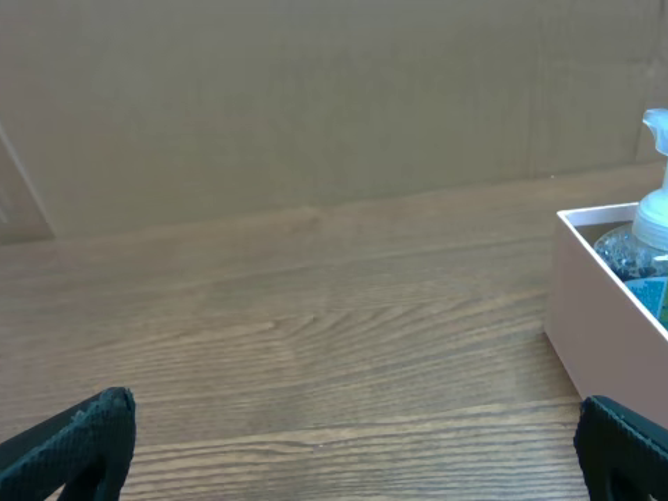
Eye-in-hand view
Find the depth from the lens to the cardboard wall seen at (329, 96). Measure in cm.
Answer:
54.6 cm.
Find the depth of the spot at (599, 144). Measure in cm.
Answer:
57.4 cm.
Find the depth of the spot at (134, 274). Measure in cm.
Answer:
52.6 cm.
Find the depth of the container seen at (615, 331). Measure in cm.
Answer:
22.3 cm.
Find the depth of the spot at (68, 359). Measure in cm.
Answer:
40.8 cm.
